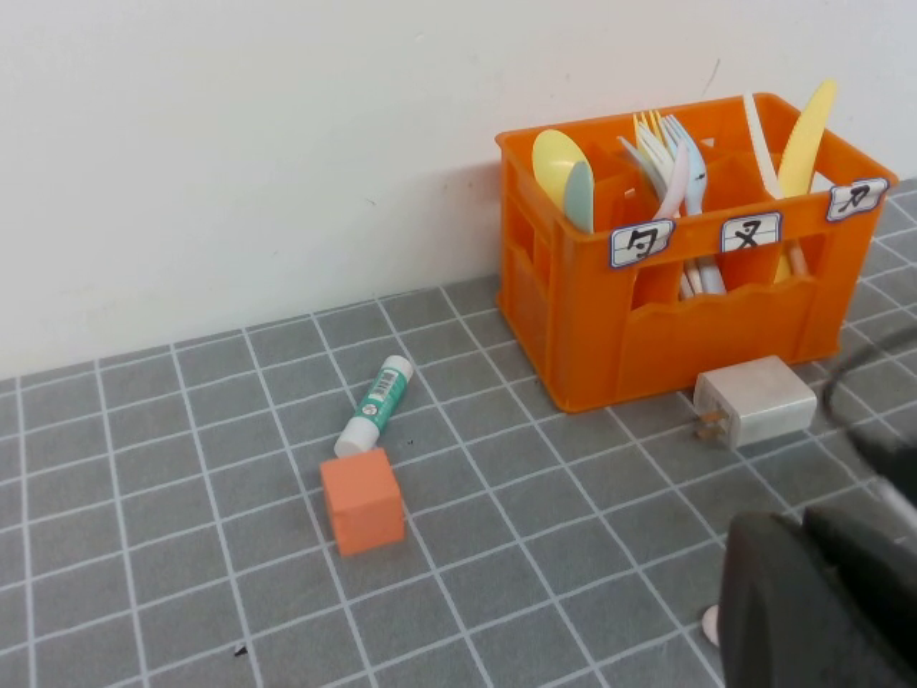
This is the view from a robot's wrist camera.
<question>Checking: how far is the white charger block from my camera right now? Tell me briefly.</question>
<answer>Seen from the camera, the white charger block lies at a depth of 517 mm.</answer>
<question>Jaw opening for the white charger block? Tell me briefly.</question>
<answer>To grasp the white charger block, the gripper must open about 67 mm.</answer>
